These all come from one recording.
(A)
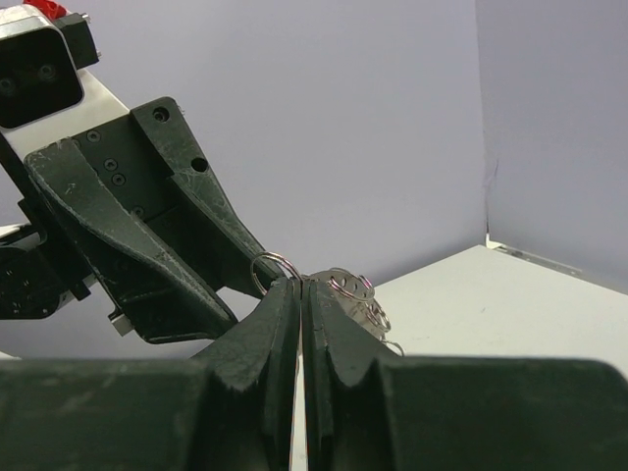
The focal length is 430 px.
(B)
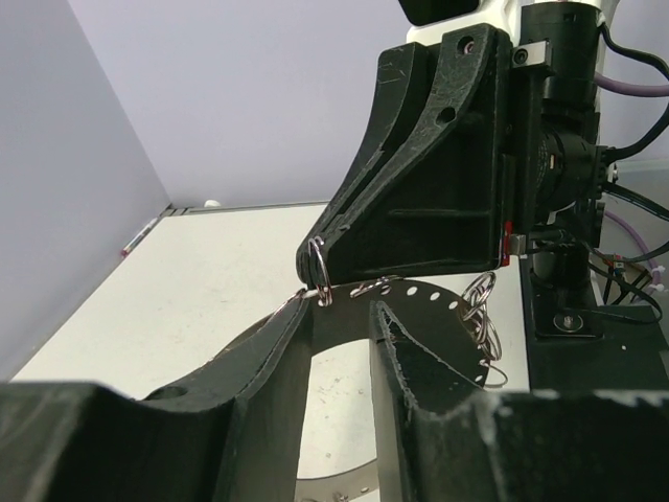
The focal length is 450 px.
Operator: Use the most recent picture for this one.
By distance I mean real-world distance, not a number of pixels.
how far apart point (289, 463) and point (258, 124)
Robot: 83.6 centimetres
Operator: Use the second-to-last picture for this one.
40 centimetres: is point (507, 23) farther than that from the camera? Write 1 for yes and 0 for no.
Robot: 1
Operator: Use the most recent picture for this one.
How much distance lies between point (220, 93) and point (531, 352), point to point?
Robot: 69.9 centimetres
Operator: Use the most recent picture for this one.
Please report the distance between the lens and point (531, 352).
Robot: 48.2 centimetres
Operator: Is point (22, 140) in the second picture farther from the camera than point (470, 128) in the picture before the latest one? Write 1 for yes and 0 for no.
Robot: 0
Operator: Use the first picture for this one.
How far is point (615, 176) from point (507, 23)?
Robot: 32.4 centimetres
